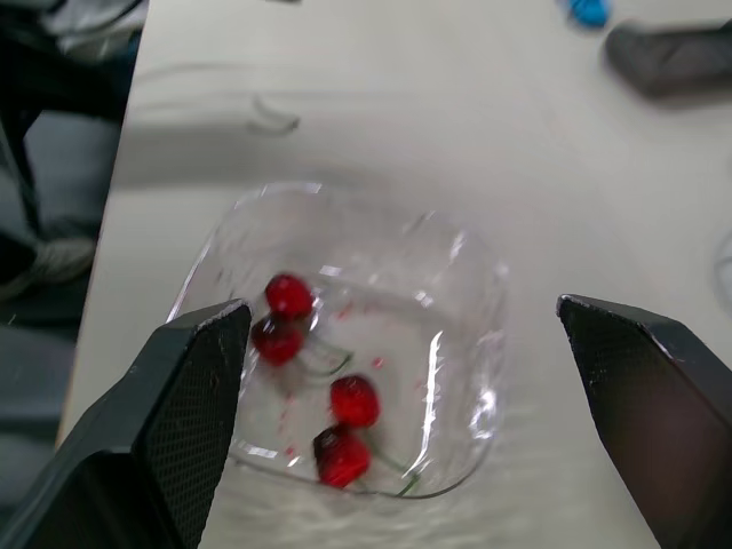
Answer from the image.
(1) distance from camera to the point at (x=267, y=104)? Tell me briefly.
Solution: 399 millimetres or so.
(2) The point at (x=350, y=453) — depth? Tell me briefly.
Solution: Maybe 230 millimetres.
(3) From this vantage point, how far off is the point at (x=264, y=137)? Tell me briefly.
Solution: It's 376 millimetres away.
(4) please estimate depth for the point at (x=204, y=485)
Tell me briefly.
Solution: Looks like 71 millimetres.
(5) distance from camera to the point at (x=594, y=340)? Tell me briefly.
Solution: The camera is 89 millimetres from the point at (x=594, y=340).
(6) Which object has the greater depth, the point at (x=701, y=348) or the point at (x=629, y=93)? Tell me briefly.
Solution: The point at (x=629, y=93).
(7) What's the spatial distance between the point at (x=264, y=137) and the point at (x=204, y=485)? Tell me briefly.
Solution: It's about 345 millimetres.
